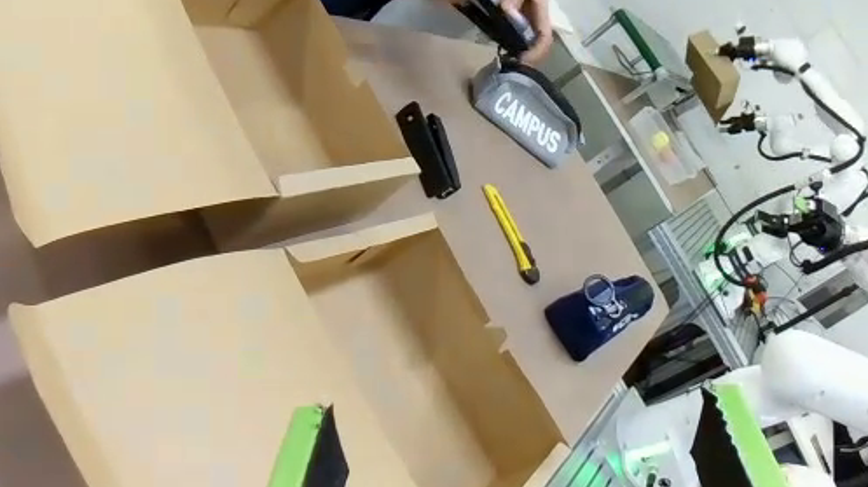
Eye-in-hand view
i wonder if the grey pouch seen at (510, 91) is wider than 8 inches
no
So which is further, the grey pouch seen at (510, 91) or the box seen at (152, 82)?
the grey pouch
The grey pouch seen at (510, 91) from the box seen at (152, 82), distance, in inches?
26.1 inches
